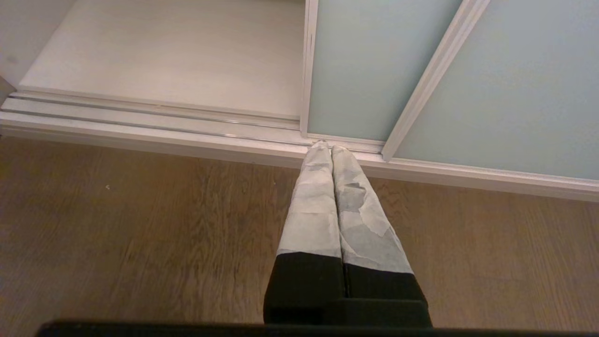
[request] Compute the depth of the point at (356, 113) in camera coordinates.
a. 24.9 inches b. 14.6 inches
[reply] a
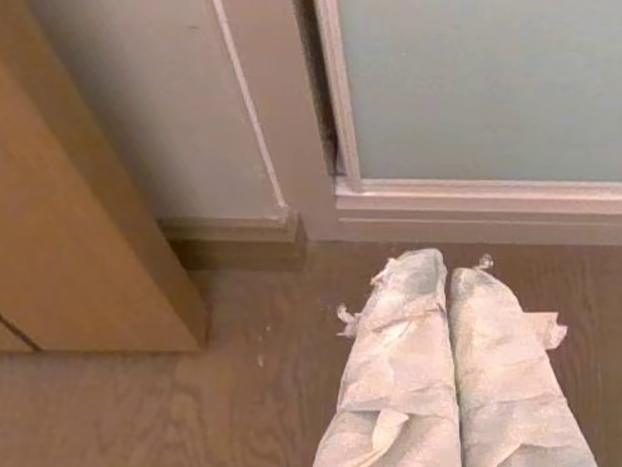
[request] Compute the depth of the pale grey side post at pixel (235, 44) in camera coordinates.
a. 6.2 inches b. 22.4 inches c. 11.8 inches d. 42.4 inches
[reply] b
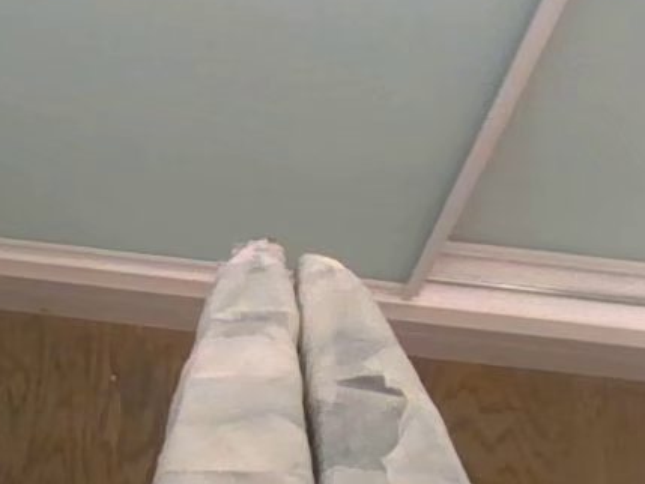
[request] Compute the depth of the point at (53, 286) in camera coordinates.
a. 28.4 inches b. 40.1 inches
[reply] a
